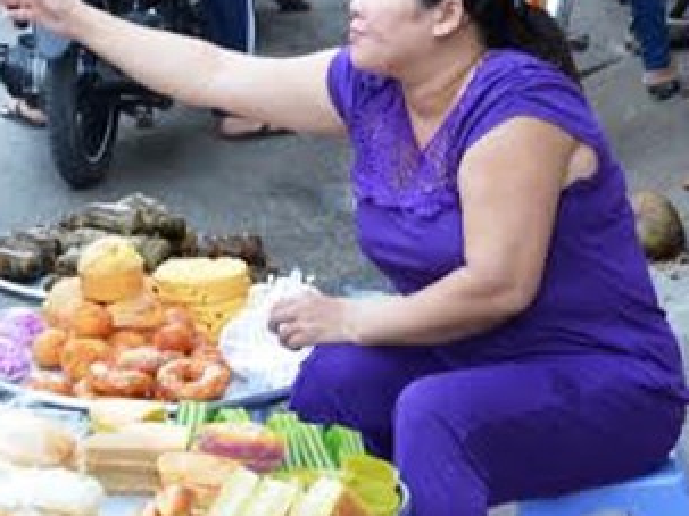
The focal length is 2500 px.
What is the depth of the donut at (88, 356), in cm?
476.6
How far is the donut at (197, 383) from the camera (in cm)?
462.5
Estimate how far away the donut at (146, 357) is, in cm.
467.6
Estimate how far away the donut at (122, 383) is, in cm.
461.3
